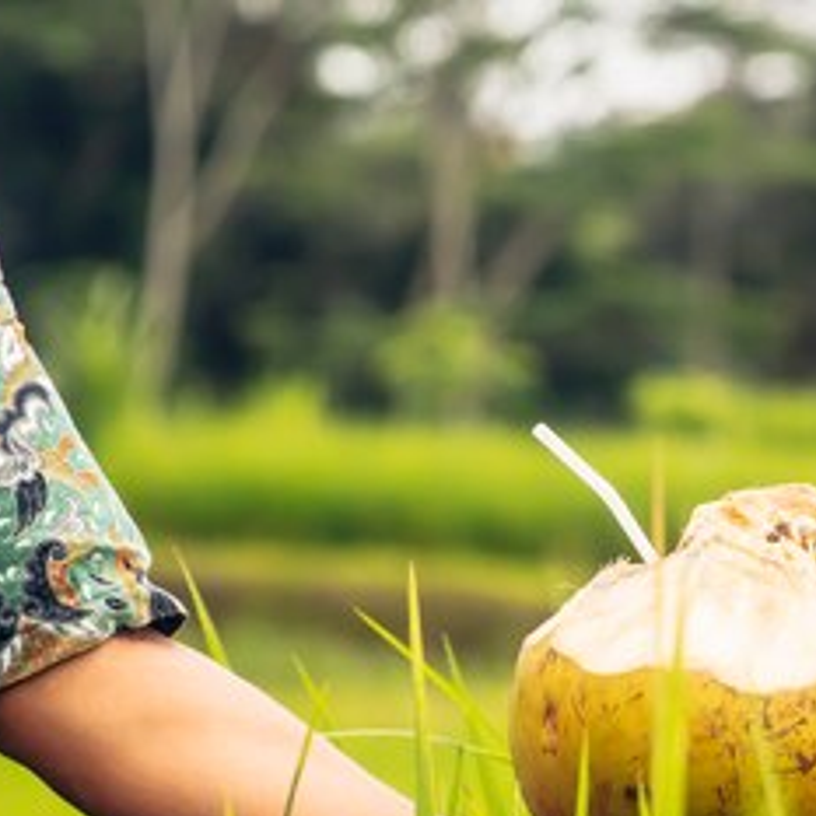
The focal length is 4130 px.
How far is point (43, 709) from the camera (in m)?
2.016
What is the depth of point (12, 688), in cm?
201.2
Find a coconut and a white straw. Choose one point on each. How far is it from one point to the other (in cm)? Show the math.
Coconut: at (740, 691), depth ≈ 171.6 cm
White straw: at (597, 488), depth ≈ 180.6 cm
Offset in the image plane ≈ 10.9 cm
Depth offset = 180.6 - 171.6 = 9.0 cm
Distance = √(offset in the image plane² + depth offset²) = √(10.9² + 9.0²) = 14.1 cm
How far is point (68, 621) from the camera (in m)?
1.996
